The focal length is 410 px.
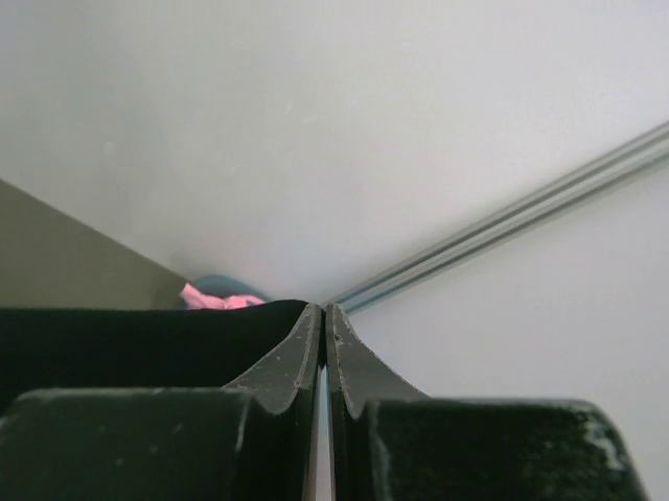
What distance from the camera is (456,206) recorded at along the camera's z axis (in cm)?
55.4

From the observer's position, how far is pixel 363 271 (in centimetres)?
67.2

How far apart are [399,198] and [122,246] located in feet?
1.45

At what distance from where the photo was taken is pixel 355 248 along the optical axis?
2.068 feet

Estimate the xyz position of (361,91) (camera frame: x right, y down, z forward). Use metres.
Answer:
(0.029, -0.174, 0.437)

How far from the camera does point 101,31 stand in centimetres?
40.4

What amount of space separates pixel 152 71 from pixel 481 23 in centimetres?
33.6

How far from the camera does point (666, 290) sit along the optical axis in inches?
15.82

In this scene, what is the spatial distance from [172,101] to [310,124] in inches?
6.18

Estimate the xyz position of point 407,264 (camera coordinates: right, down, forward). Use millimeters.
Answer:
(112, 16, 635)

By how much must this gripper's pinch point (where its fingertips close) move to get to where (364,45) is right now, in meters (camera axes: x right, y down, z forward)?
(0.033, -0.225, 0.250)

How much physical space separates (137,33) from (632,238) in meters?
0.56

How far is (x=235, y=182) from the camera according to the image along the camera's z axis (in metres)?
0.54

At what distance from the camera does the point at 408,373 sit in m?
0.56

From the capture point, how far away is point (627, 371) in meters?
0.39

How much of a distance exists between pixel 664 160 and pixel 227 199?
20.88 inches

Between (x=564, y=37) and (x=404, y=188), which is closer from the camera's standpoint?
(x=564, y=37)

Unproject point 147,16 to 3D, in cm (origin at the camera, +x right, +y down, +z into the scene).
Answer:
(-18.0, -23.0, 39.1)

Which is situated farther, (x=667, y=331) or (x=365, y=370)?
(x=667, y=331)

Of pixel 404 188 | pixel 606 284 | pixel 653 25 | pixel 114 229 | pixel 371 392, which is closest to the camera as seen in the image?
pixel 371 392

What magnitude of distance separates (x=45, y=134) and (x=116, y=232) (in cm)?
17.4

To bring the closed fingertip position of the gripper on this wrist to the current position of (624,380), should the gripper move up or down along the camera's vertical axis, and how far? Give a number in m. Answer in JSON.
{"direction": "down", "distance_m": 0.102}

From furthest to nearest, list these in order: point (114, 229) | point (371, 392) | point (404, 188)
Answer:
point (114, 229) → point (404, 188) → point (371, 392)

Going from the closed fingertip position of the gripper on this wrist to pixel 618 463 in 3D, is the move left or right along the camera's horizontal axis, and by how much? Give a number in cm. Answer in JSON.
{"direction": "right", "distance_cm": 2.5}

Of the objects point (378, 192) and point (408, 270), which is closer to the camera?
point (378, 192)

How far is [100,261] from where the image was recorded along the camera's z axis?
2.014 ft

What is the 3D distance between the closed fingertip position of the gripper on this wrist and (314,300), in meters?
0.60
